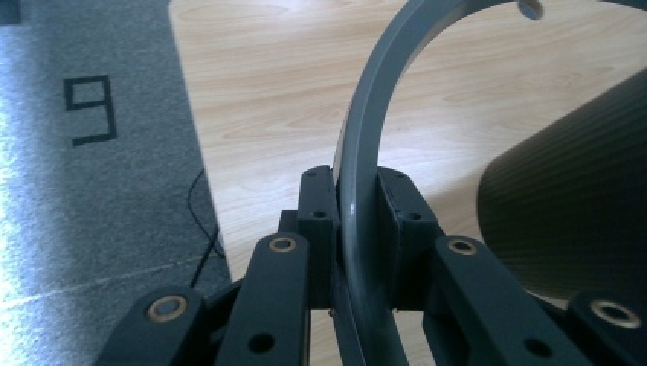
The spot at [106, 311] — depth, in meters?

Seen from the camera, the spot at [106, 311] lies at a depth of 0.836 m.

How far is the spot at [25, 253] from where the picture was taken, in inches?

The z-distance from the camera to the spot at [25, 253] is 33.0 in.

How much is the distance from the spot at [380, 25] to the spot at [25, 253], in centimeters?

As the crow flies, the spot at [380, 25] to the spot at [25, 253] is 100.5 cm.

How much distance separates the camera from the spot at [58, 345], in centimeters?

The distance between the lens and the spot at [58, 345] is 79.7 cm.

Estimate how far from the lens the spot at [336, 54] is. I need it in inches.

The depth of the spot at [336, 54] is 17.2 in.

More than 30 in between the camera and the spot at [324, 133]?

no

